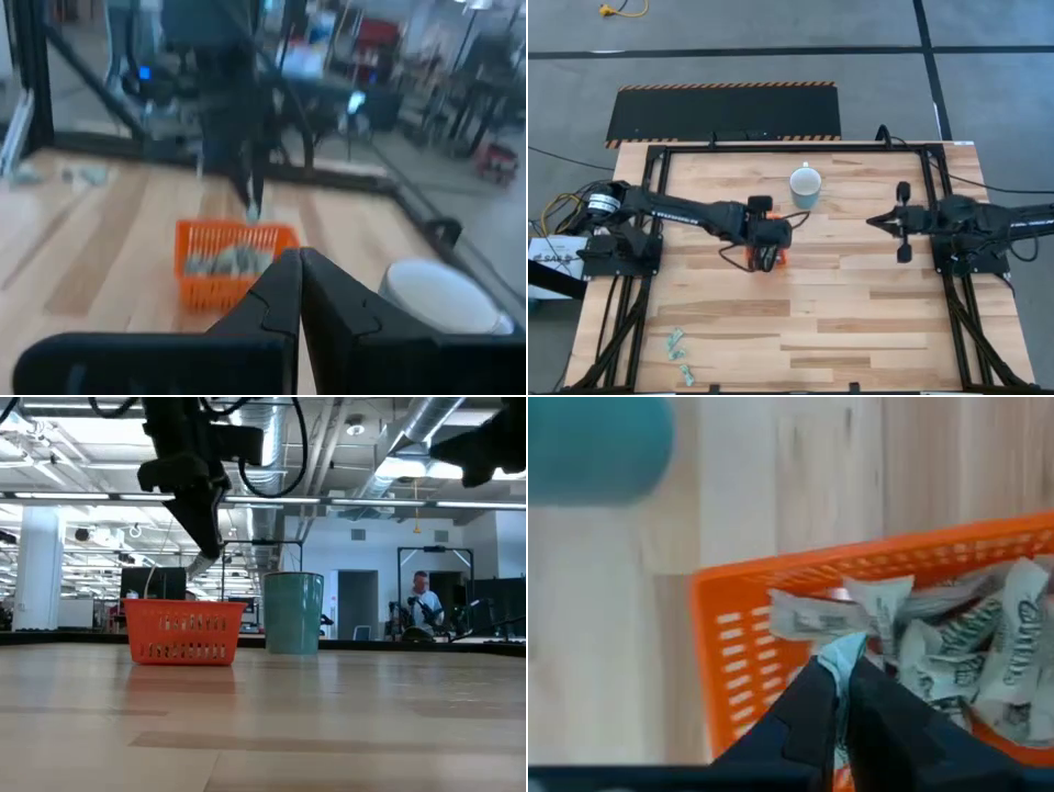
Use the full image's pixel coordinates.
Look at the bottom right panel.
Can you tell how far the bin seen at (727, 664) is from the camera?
19.7 cm

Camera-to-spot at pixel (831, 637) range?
21.0 cm

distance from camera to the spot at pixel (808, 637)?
21.8 cm

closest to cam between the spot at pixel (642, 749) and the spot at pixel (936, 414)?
The spot at pixel (936, 414)

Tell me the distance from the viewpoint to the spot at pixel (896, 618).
19.0 cm

